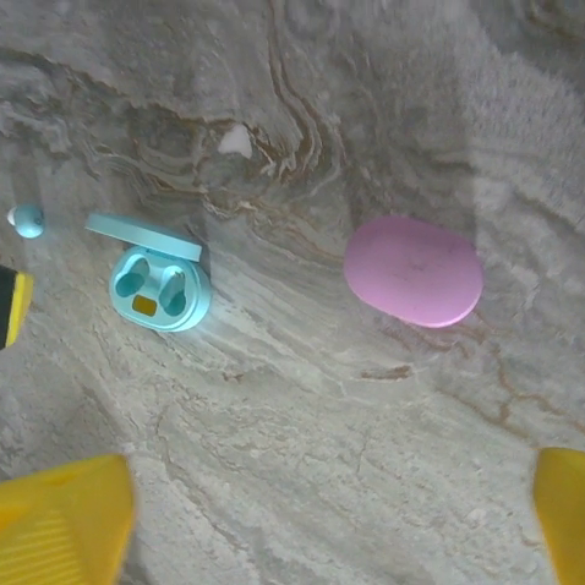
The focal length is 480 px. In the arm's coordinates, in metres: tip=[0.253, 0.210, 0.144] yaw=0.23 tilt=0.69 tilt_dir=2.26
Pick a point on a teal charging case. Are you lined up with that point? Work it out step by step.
Teal charging case: pixel (159, 286)
Where the gripper would land if lowered straight down: (432, 417)
Offset right in the picture ≈ -0.132 m
Offset up in the picture ≈ 0.066 m
Picture right, in the arm's axes = (cos(yaw), sin(yaw)) = (cos(0.23), sin(0.23)) = (0.974, 0.228)
Picture up, in the arm's axes = (-sin(yaw), cos(yaw)) = (-0.228, 0.974)
Move = offset right × picture right + offset up × picture up = -0.132 × (0.974, 0.228) + 0.066 × (-0.228, 0.974) = (-0.144, 0.034) m
Goal = tip + move = (0.253, 0.210) + (-0.144, 0.034) = (0.109, 0.244) m
Length of the move = √((-0.144)² + 0.034²) = 0.148 m
Lined up (within 0.02 m)? 0.148 ≥ 0.02, so no
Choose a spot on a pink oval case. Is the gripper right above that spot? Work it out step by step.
Pink oval case: pixel (409, 268)
Where the gripper would land if lowered straight down: (432, 417)
Offset right in the picture ≈ -0.001 m
Offset up in the picture ≈ 0.061 m
Picture right, in the arm's axes = (cos(yaw), sin(yaw)) = (cos(0.23), sin(0.23)) = (0.974, 0.228)
Picture up, in the arm's axes = (-sin(yaw), cos(yaw)) = (-0.228, 0.974)
Move = offset right × picture right + offset up × picture up = -0.001 × (0.974, 0.228) + 0.061 × (-0.228, 0.974) = (-0.015, 0.059) m
Goal = tip + move = (0.253, 0.210) + (-0.015, 0.059) = (0.238, 0.269) m
Length of the move = √((-0.015)² + 0.059²) = 0.061 m
Lined up (within 0.02 m)? 0.061 ≥ 0.02, so no
